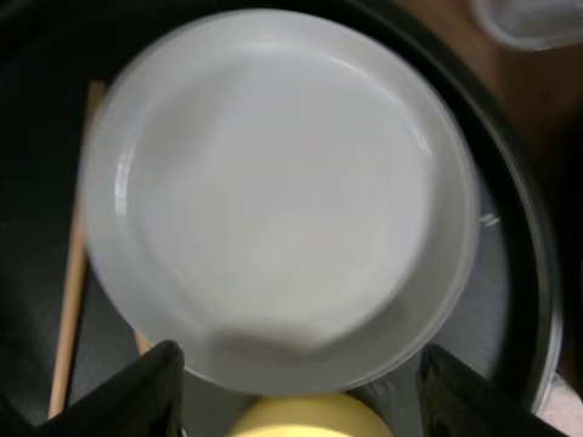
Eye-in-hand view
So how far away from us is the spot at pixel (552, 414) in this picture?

About 20.8cm.

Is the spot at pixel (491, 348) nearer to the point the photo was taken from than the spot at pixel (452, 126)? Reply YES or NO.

NO.

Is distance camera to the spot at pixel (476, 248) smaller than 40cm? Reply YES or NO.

YES.

